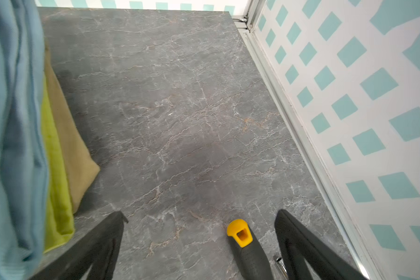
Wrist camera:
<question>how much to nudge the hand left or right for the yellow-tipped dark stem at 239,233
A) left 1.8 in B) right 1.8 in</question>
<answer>B</answer>
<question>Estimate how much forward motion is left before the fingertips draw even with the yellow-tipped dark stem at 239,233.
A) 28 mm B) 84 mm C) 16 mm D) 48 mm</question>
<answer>D</answer>
